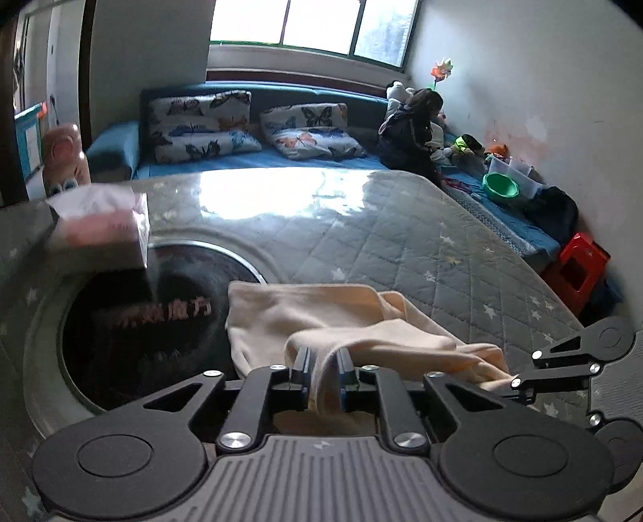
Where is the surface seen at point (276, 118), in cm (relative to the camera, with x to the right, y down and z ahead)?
(-29.5, -101.4, 163.1)

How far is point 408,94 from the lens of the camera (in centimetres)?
197.6

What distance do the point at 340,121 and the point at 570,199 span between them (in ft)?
5.458

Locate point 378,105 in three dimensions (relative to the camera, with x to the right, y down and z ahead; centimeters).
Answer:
(41.4, -134.4, 195.0)

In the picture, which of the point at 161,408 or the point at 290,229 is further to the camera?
the point at 290,229

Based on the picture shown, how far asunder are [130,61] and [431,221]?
1917 mm

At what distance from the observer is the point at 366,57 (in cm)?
235.8

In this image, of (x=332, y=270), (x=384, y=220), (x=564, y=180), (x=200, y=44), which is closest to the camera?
(x=332, y=270)

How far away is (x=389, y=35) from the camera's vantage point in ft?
7.348

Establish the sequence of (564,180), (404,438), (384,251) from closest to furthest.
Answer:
(404,438)
(384,251)
(564,180)

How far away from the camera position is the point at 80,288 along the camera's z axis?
10.33 inches

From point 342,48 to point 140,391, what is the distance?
3.112m

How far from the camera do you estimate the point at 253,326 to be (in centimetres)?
27.5

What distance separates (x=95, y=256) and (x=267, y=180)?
34.0 cm

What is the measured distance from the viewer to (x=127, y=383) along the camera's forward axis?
0.206 metres

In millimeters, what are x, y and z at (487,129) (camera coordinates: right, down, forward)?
(1367, -1278, 1983)

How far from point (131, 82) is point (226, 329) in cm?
190.4

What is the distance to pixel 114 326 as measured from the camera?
24.3 centimetres

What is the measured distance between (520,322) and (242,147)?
156.0cm

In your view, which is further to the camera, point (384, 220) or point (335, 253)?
point (384, 220)

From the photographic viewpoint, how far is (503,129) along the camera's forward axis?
1.844 meters

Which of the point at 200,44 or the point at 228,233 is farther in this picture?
the point at 200,44

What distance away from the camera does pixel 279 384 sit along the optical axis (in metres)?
0.099
